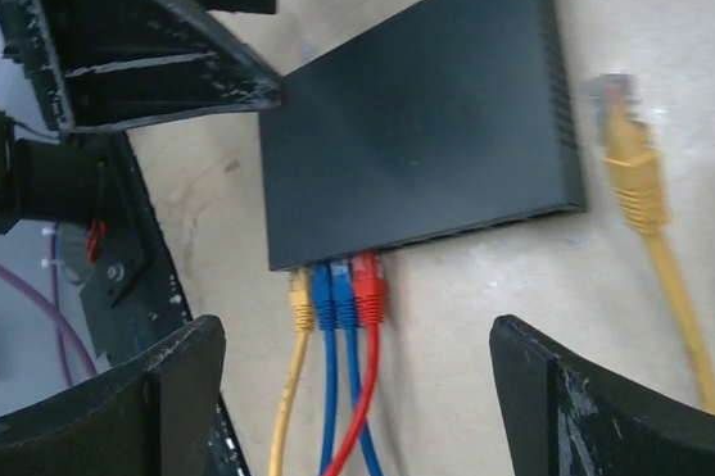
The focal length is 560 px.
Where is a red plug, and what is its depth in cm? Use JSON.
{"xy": [370, 284], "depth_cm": 26.0}
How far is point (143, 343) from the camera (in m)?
0.417
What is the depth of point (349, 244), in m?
0.256
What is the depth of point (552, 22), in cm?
21.0
